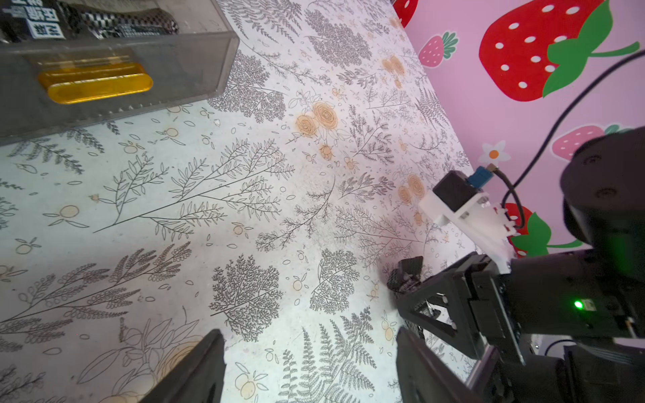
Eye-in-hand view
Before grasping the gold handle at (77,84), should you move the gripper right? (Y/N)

N

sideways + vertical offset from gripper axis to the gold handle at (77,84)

left by 14.1 centimeters, up by 9.0 centimeters

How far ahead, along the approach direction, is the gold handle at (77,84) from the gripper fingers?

8.9 centimeters

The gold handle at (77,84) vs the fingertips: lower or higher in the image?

higher

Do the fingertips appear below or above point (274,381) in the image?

above

